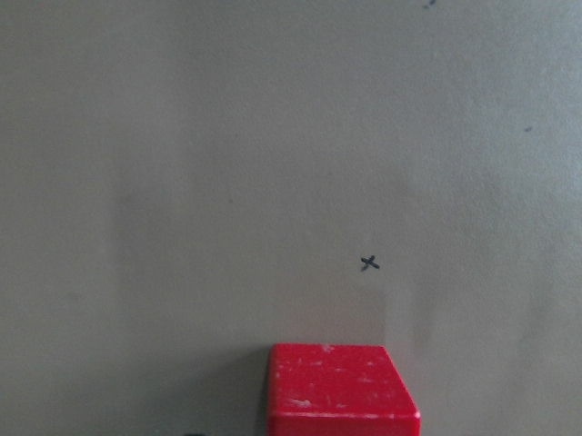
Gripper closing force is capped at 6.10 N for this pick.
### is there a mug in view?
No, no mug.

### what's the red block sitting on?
It's sitting on a plain grey surface.

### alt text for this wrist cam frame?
A scuffed red block at the bottom of a plain grey surface with a few small dark marks.

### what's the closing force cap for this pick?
The closing force cap is 6.10 N.

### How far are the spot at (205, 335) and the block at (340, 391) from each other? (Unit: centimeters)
6.6 cm.

